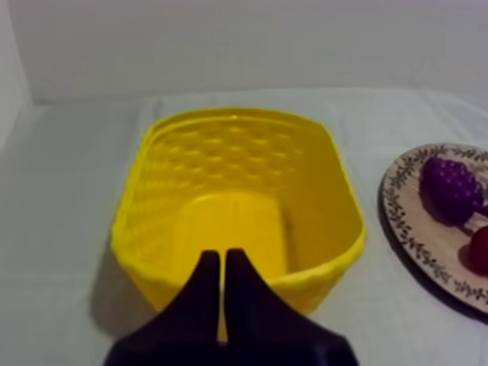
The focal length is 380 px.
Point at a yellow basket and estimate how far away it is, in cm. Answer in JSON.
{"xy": [238, 184], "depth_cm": 46.7}
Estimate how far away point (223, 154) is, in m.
0.446
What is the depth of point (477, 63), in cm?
65.1
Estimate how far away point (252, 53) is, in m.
0.650
